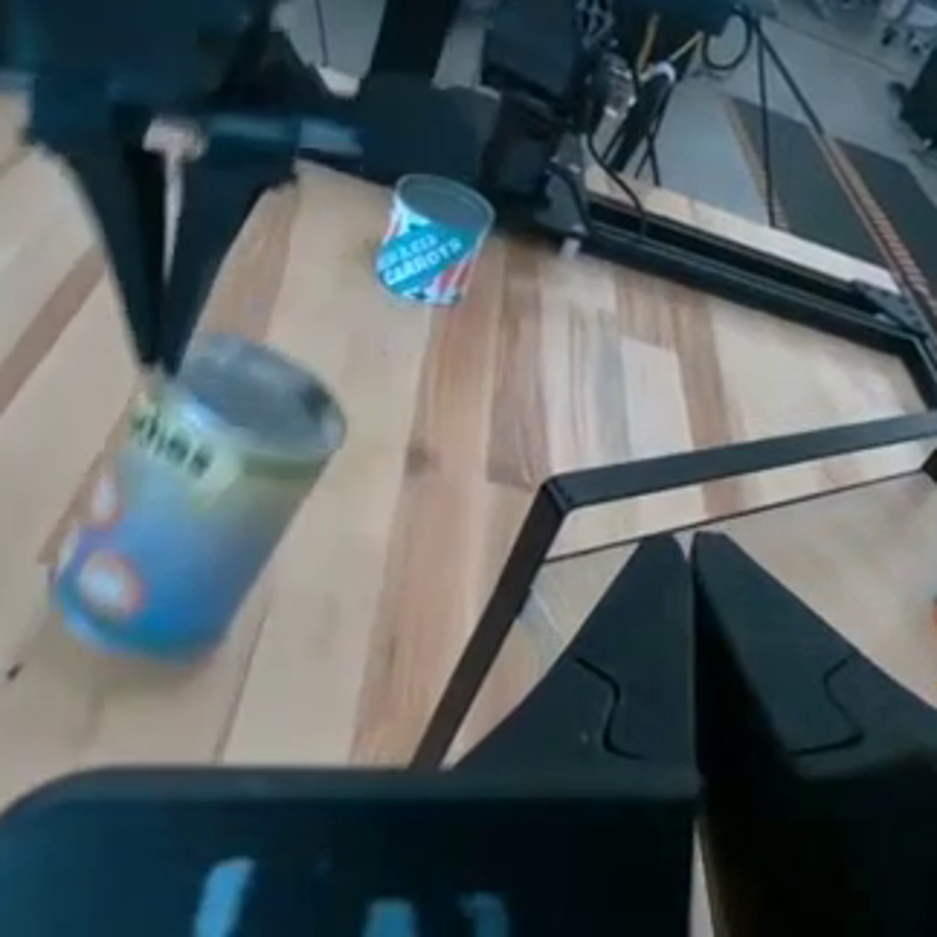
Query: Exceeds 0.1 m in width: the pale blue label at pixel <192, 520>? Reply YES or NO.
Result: NO
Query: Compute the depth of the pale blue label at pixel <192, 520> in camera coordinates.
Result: About 31.4 cm
